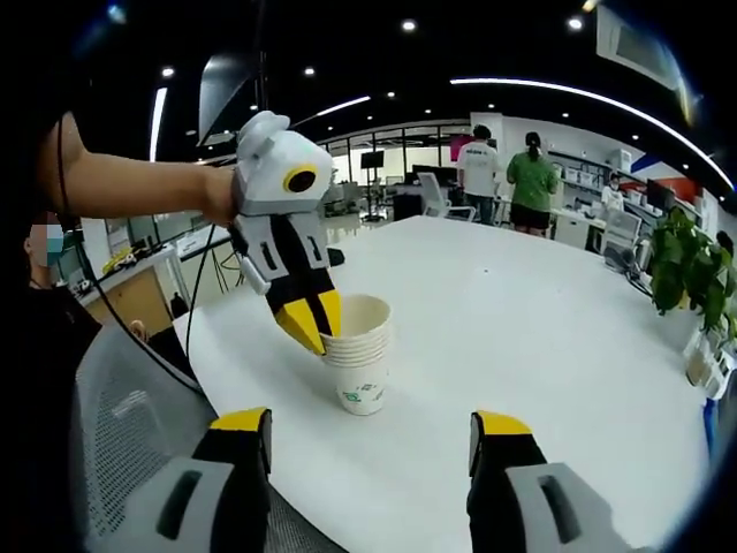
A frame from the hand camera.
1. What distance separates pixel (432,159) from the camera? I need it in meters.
4.859 meters
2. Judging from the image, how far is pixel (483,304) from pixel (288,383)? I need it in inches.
14.4 inches
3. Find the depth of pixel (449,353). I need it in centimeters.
32.7 centimeters
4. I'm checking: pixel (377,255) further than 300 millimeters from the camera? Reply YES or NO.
YES
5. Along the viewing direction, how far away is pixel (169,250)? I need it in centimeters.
128.0 centimeters
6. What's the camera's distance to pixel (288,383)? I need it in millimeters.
292 millimeters
